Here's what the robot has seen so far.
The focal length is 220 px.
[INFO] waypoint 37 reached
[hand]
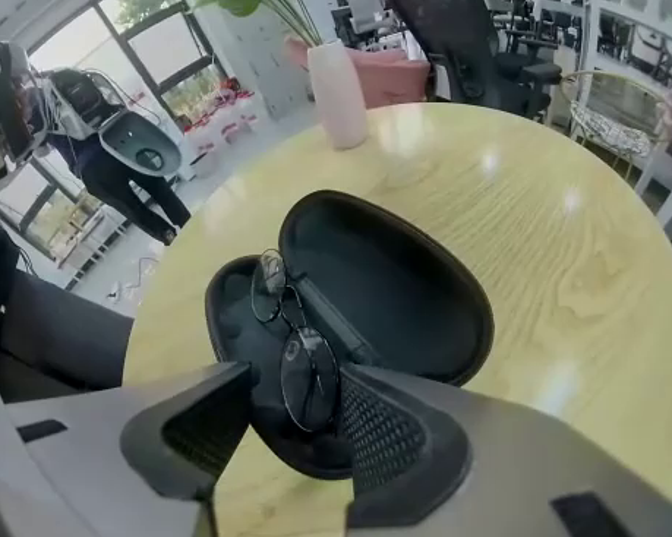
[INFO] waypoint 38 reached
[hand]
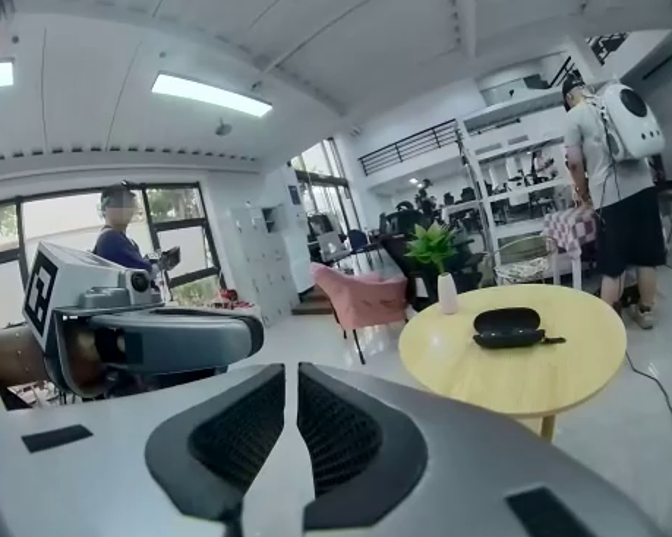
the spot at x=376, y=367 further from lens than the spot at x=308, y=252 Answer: No.
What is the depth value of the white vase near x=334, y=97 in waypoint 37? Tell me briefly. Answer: Approximately 0.211 m.
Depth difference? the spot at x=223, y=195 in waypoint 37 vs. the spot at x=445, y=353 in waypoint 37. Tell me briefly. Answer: Around 0.175 m deeper.
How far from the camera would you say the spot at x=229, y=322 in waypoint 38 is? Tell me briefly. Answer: About 0.111 m.
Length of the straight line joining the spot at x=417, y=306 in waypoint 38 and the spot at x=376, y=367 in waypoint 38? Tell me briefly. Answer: It's about 0.608 m.
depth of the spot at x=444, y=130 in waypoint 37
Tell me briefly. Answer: Around 0.245 m.
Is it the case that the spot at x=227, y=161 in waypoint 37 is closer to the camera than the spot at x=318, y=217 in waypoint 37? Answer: No.
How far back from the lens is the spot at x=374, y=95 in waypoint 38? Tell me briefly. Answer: About 2.771 m from the camera.
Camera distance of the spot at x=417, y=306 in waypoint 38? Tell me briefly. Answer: 1.732 m or so.
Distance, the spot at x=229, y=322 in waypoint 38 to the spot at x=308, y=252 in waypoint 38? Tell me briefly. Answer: Roughly 4.218 m.
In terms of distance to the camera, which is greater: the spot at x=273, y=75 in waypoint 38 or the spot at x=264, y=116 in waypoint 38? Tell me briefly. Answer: the spot at x=264, y=116 in waypoint 38
